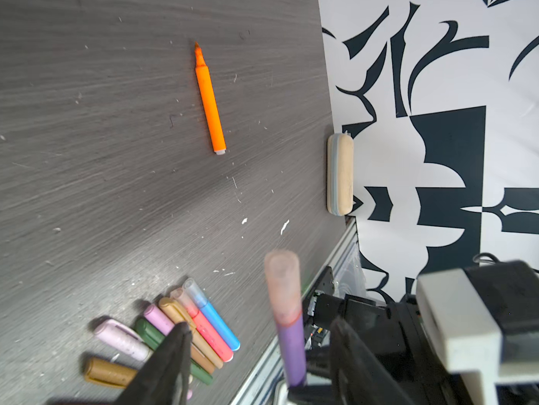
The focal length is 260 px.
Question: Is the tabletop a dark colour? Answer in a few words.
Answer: Yes, it's dark grey.

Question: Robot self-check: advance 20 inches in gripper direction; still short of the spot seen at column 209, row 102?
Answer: Nope.

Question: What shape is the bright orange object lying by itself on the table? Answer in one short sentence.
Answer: It is long and thin, with a narrower tip at one end.

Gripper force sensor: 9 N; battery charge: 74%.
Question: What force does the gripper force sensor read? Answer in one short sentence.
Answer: The gripper force sensor reads 9 N.

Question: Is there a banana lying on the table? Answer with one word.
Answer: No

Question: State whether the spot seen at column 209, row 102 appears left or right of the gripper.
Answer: Left.

